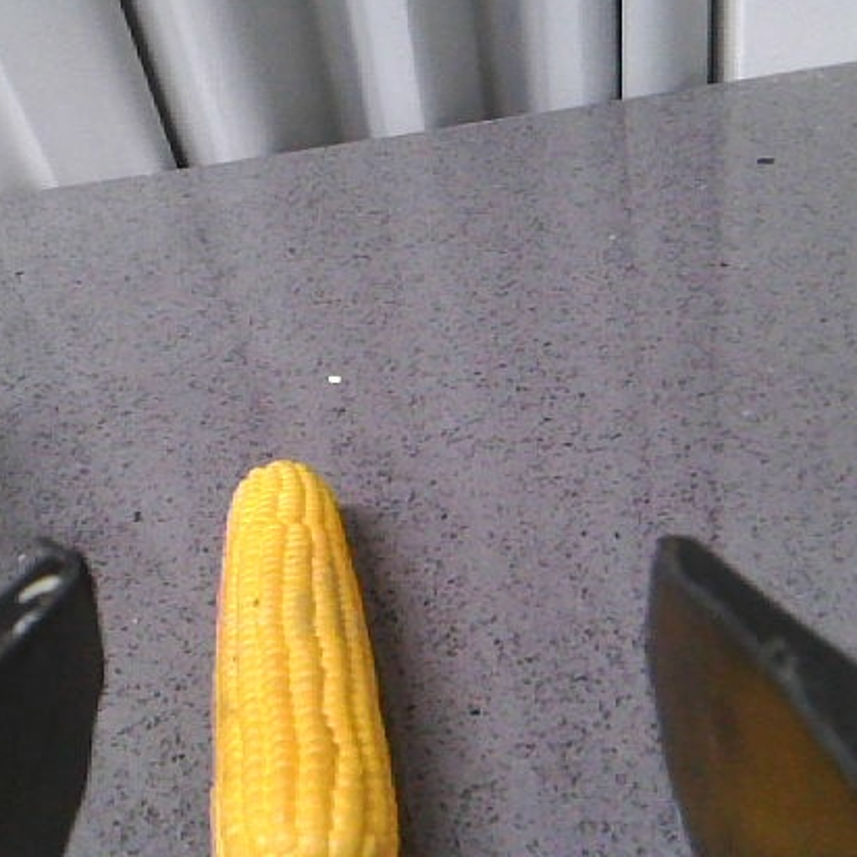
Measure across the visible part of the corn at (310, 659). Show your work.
Physical size ~ 4.6 cm
Edge pixels: (217, 659), (371, 659)
Size in the image = 371 - 217 = 154 px
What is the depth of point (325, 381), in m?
0.474
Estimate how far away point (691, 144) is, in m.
0.590
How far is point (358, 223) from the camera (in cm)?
58.9
